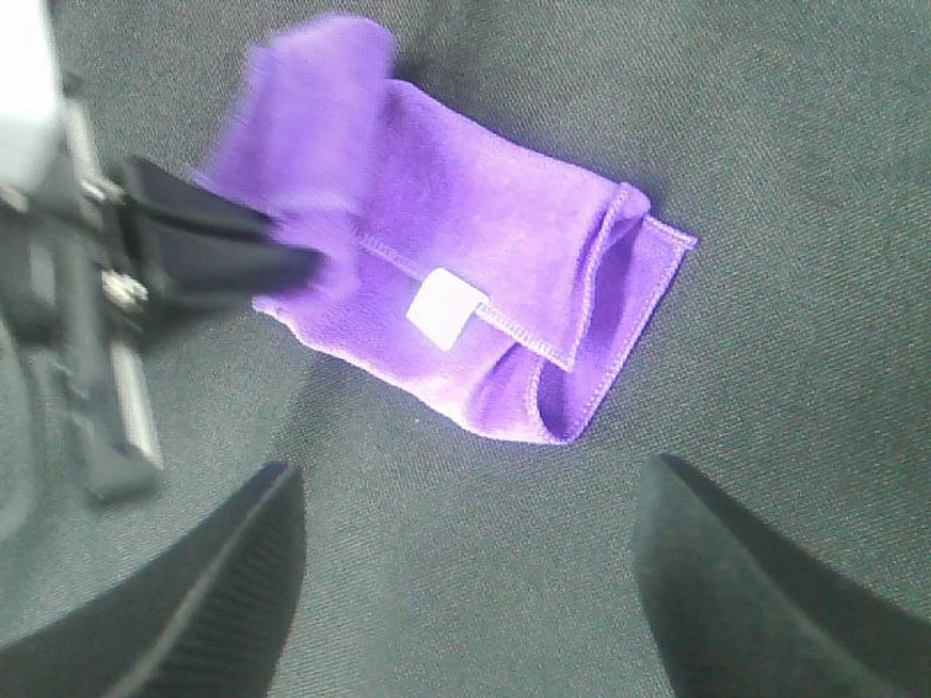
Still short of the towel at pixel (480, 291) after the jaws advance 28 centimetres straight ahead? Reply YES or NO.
NO
